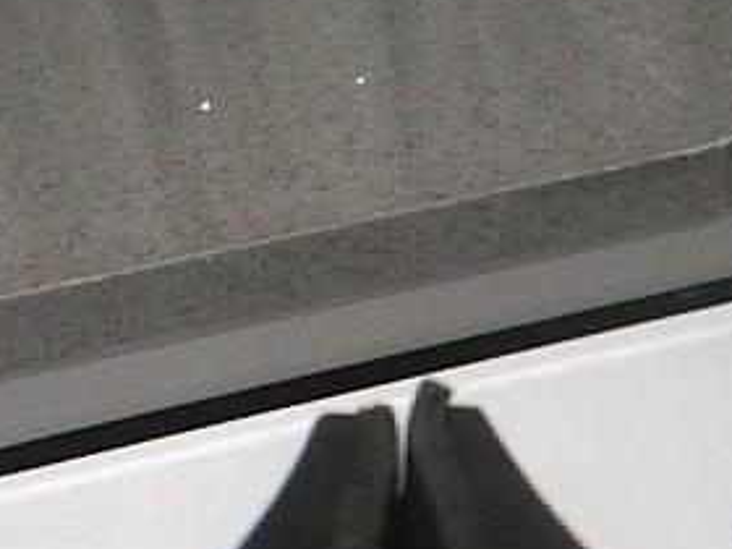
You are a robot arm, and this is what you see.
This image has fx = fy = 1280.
Query: Which is closer to the camera if you compare pixel (359, 511) and pixel (103, 207)?
(A) pixel (359, 511)
(B) pixel (103, 207)
Result: A
Query: Estimate depth: pixel (126, 265).
(A) 167.5 centimetres
(B) 97.4 centimetres
(C) 56.7 centimetres
Result: C
Query: Guess how far pixel (398, 278) is from the lens.
(A) 59.3 centimetres
(B) 38.0 centimetres
Result: A
Query: What depth would a depth sensor at the camera report for pixel (448, 244)?
(A) 17.7 centimetres
(B) 58.9 centimetres
(C) 32.3 centimetres
(D) 9.7 centimetres
Result: B
Query: Find the depth of pixel (66, 210).
(A) 126.4 centimetres
(B) 61.6 centimetres
Result: B
Query: What's the distance from my viewpoint to pixel (456, 349)?
(A) 63.4 centimetres
(B) 30.5 centimetres
Result: A
